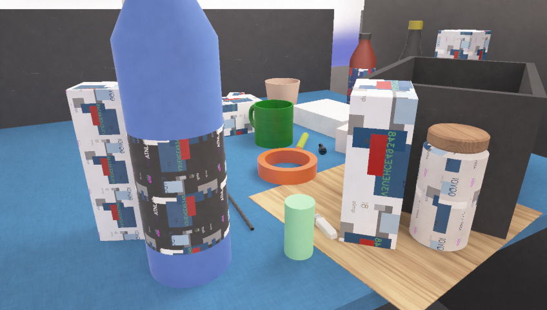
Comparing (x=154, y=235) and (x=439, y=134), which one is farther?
(x=439, y=134)

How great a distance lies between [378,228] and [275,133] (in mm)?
337

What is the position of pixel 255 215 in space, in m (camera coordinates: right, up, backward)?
(-0.024, -0.081, -0.469)

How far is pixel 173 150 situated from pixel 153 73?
0.064m

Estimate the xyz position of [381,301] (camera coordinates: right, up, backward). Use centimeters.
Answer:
(11.0, -14.9, -35.5)

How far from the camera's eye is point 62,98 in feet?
2.825

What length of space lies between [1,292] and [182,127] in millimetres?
254

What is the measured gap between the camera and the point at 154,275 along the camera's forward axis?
0.355 meters

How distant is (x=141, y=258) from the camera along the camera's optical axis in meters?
0.388

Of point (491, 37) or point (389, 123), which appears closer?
point (389, 123)

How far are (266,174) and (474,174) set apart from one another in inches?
11.67

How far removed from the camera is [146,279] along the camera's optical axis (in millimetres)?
357

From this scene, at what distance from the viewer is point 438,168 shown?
1.181 feet

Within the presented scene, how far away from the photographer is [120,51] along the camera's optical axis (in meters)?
0.268

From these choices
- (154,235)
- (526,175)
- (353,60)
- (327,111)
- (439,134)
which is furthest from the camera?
(353,60)

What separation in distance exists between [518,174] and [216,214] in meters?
0.331

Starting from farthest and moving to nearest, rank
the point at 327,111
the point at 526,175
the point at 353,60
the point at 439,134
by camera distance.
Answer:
the point at 353,60 > the point at 327,111 > the point at 526,175 > the point at 439,134

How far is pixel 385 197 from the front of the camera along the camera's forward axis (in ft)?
1.234

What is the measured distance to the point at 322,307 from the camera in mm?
323

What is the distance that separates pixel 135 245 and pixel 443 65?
59.8 cm

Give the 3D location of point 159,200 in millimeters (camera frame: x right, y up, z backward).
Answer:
(-102, -40, -310)

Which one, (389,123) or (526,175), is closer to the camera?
(389,123)

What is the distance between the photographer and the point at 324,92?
1.175 metres
